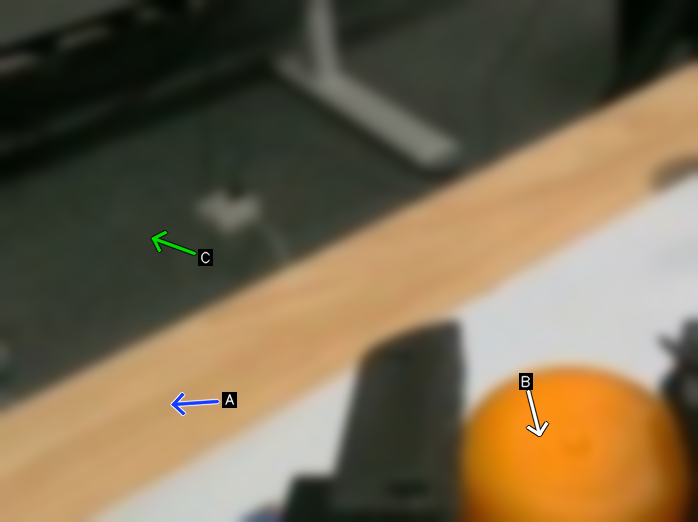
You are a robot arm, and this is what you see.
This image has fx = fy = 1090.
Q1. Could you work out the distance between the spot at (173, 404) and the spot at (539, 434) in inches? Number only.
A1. 14.3

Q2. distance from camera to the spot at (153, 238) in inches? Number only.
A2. 65.6

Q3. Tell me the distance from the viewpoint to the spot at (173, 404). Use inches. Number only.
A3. 17.2

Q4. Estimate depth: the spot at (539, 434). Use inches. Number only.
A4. 3.5

